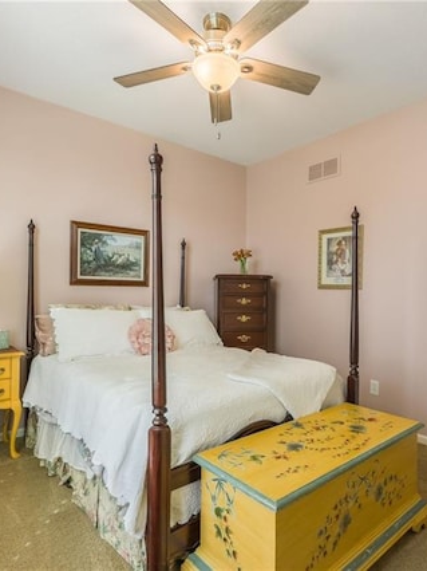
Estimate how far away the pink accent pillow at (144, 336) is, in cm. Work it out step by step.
Edge pixels: (128, 336), (176, 336)
Physical size ≈ 38.2 cm
Size in the image = 176 − 128 = 48 px
Focal length ≈ 370 px
Distance = focal length × physical size / size in the image = 370 × 38.2 / 48 = 294.5 cm
